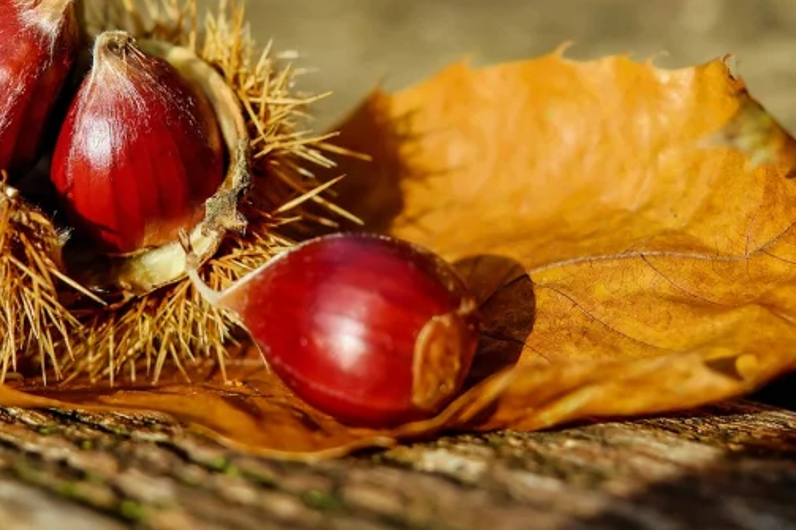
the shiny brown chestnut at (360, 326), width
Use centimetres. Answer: 2.1
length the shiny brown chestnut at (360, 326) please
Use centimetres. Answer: 3.4
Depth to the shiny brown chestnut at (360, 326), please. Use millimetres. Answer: 184
